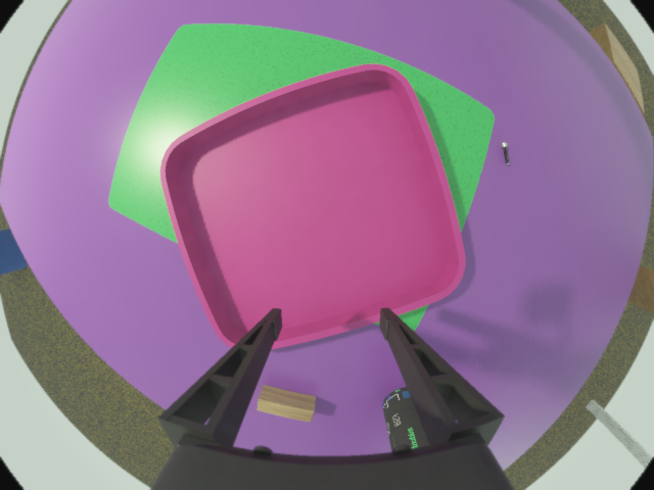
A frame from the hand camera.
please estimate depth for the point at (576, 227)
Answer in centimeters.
20.7 centimeters

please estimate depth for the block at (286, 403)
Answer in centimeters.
22.8 centimeters

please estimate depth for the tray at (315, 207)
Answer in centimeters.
21.4 centimeters

